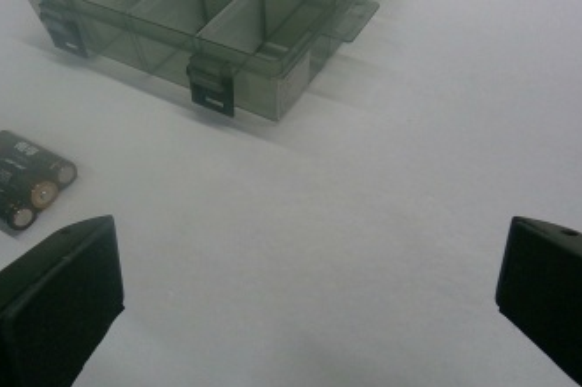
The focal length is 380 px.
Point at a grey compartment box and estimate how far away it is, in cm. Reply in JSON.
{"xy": [218, 30], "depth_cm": 20.7}
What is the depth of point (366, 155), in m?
0.202
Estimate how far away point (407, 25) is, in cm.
26.3
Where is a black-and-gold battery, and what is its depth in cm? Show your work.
Position in the image: (7, 171)
Edges: (6, 189), (20, 164)
Apparent size = sqrt((20 - 6)**2 + (189 - 164)**2) = 29 px
True size ~ 1.4 cm
Depth = focal length * true size / apparent size = 380 * 1.4 / 29 = 18.3 cm
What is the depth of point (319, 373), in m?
0.145
